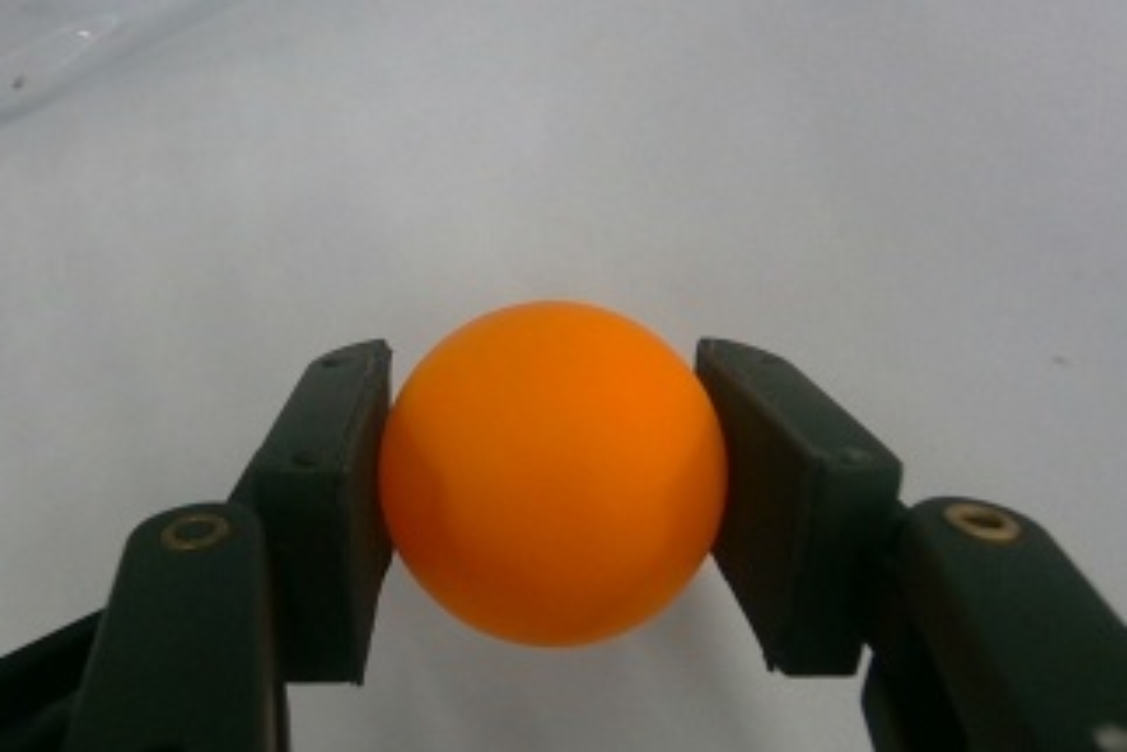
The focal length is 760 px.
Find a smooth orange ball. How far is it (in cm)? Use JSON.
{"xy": [554, 456], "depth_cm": 8.3}
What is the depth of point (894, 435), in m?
0.137
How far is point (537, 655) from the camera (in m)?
0.134
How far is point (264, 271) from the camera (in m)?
0.150
